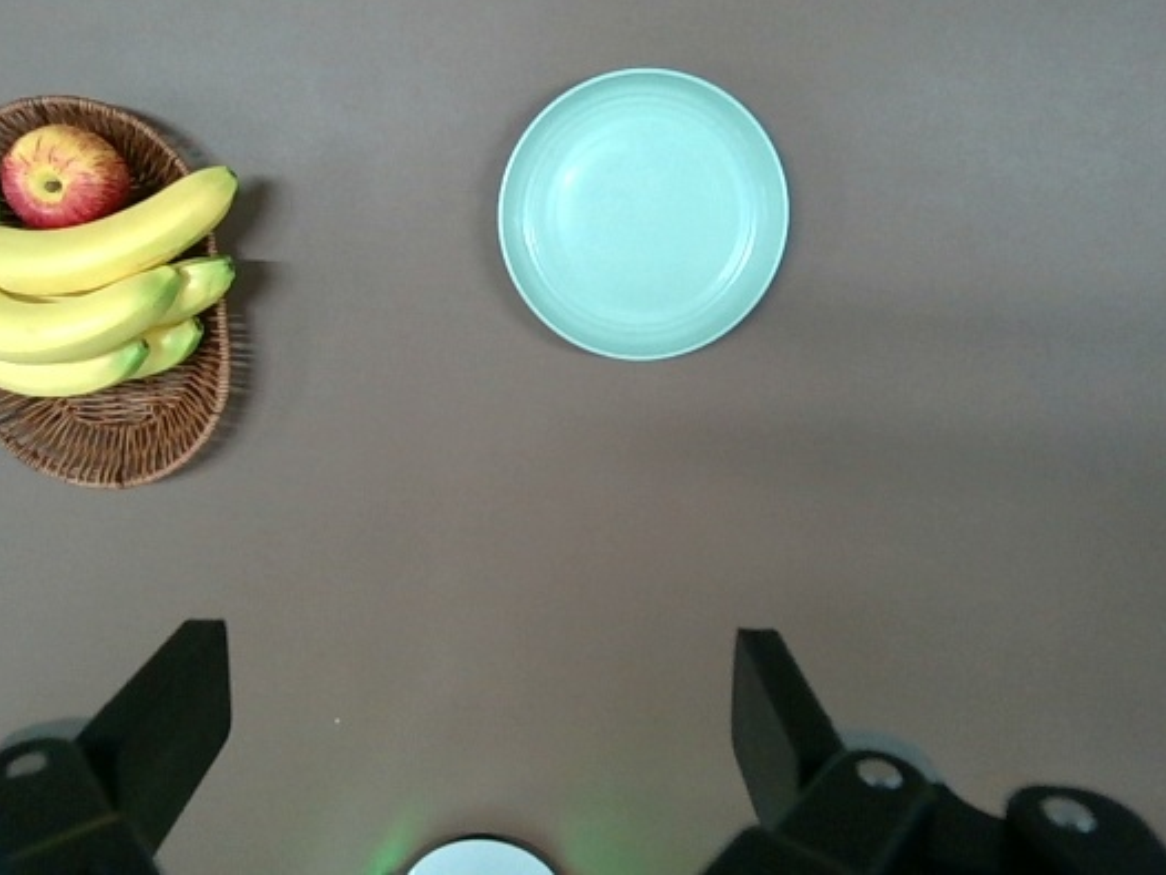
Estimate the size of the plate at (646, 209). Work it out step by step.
Real size ≈ 19.9 cm
Opposite edges: (643, 69), (643, 359)
Size in pixels = 359 - 69 = 290 px
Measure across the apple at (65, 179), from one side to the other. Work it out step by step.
Real size ≈ 6.4 cm
Opposite edges: (65, 125), (65, 224)
Size in pixels = 224 - 125 = 99 px
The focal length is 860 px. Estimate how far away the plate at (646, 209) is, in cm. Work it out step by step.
Depth = focal length × real size / size in pixels = 860 × 19.9 / 290 = 59.0 cm
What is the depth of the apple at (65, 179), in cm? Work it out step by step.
Depth = focal length × real size / size in pixels = 860 × 6.4 / 99 = 55.6 cm
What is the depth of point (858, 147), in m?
0.600
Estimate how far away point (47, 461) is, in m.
0.631
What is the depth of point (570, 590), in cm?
67.2
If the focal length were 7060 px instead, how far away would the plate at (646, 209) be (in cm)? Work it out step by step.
Depth = focal length × real size / size in pixels = 7060 × 19.9 / 290 = 484.5 cm
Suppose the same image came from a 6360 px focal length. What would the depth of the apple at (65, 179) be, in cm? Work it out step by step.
Depth = focal length × real size / size in pixels = 6360 × 6.4 / 99 = 411.2 cm
